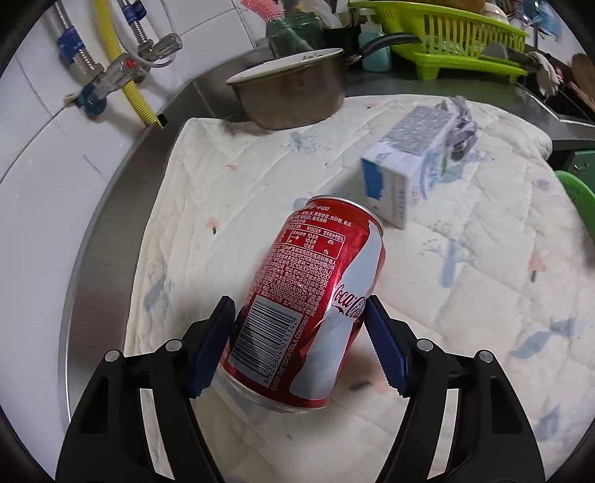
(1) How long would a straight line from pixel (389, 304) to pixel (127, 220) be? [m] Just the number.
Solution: 0.242
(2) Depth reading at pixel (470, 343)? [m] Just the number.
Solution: 0.120
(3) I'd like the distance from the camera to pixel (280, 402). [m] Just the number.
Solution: 0.081
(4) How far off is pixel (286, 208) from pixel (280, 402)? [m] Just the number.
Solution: 0.182
